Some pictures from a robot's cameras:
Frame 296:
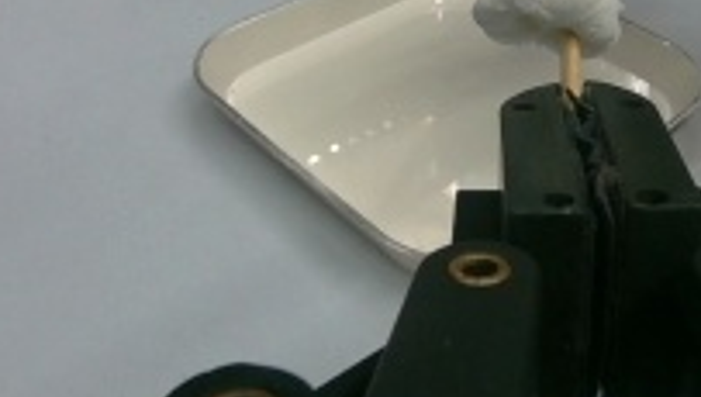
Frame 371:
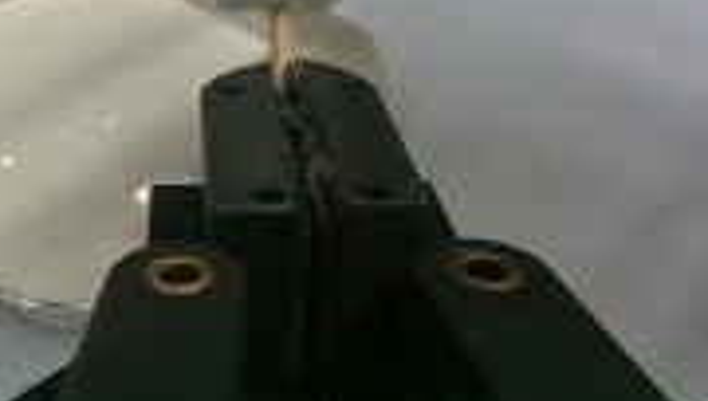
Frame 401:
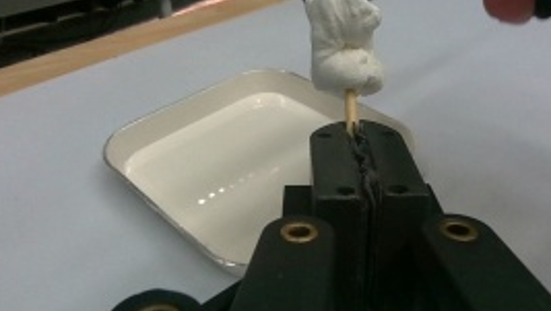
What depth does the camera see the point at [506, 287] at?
roughly 58 mm
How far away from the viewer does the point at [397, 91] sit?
roughly 354 mm
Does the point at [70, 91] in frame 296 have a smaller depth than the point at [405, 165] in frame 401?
nope
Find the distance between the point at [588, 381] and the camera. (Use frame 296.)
roughly 81 mm
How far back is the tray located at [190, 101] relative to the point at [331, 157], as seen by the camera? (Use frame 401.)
roughly 226 mm
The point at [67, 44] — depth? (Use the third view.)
roughly 1899 mm
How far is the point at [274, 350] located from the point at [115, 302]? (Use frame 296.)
roughly 50 mm
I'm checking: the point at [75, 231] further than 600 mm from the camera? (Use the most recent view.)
nope
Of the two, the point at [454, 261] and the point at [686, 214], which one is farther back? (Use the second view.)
the point at [686, 214]
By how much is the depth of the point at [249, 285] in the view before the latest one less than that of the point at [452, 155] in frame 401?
208 mm
